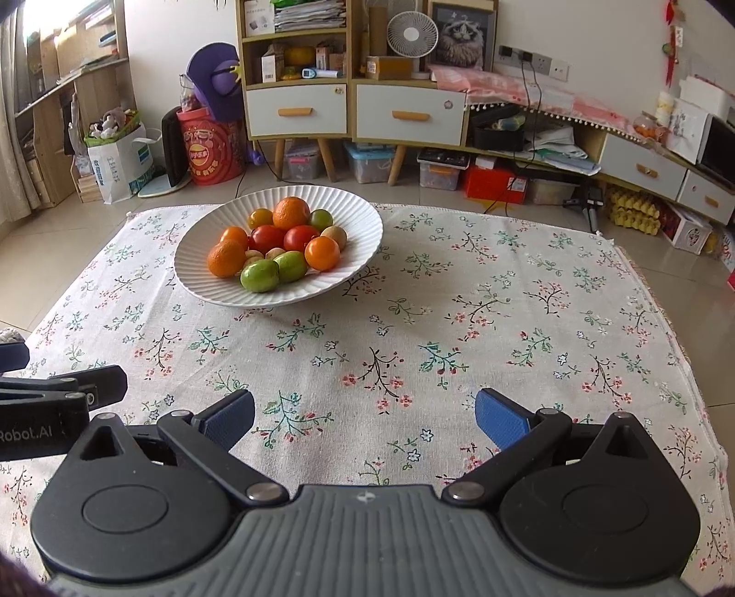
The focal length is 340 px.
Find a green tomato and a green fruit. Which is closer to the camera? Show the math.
Green tomato: pixel (320, 218), depth ~ 33.3 cm
Green fruit: pixel (258, 276), depth ~ 26.4 cm
Depths: 26.4 < 33.3
Answer: green fruit
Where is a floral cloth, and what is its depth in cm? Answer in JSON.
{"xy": [363, 378], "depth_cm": 25.1}
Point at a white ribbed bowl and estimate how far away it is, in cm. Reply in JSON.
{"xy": [350, 212], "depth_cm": 35.2}
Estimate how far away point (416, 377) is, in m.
0.251
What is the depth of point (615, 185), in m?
1.026
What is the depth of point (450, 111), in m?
0.940
